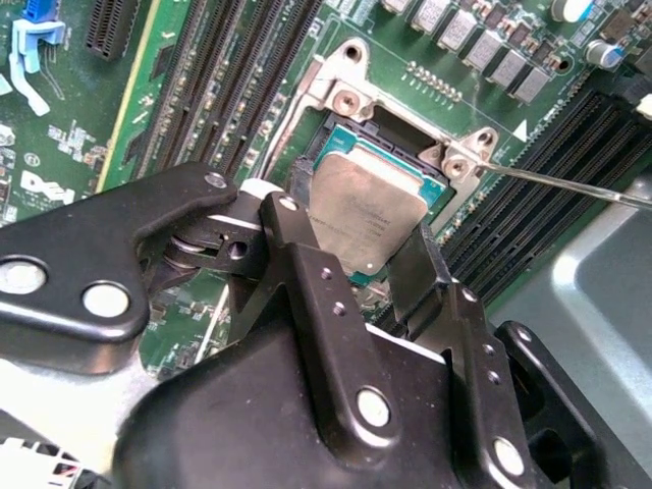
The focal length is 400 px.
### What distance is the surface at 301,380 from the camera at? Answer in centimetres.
It's roughly 6.7 centimeters from the lens.

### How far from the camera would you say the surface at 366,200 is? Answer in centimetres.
Roughly 14.2 centimeters.

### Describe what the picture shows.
A black robotic gripper with silvery pivot pins is positioned at a processor in its socket area on a green circuit board, with long dark memory slots on either side.

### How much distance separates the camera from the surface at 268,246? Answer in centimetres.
It's about 9.8 centimeters away.

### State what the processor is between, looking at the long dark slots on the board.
The processor is between two groups of long dark memory slots.

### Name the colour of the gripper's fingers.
Black

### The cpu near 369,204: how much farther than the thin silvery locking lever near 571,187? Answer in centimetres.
About 2.5 centimeters.

